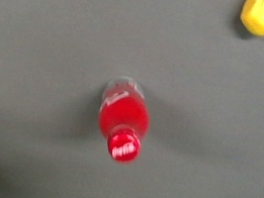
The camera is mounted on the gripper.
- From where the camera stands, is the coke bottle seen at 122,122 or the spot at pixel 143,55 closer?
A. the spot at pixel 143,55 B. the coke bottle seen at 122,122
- B
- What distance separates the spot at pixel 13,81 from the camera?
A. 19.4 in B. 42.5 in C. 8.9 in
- A
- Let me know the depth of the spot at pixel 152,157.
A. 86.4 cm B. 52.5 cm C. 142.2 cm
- B
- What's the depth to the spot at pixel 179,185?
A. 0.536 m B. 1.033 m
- A
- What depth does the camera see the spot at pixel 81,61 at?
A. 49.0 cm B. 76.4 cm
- A
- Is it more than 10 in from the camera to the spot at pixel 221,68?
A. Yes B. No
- A
